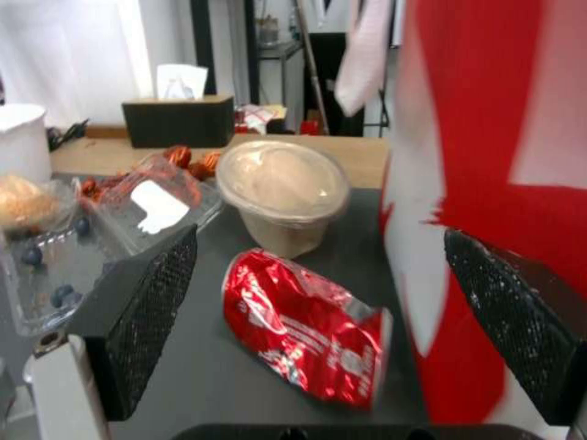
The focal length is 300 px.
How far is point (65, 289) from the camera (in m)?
0.30
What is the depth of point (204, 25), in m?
0.82
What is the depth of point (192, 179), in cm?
44.6
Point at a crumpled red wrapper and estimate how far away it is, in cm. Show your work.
Pixel: (306, 324)
Endpoints: (222, 287), (384, 371)
Apparent span = √((384 - 222)² + (371 - 287)²) = 182 px
Real span ≈ 14.0 cm
Distance from the camera = focal length · real span / apparent span = 300 · 14.0 / 182 = 23.1 cm
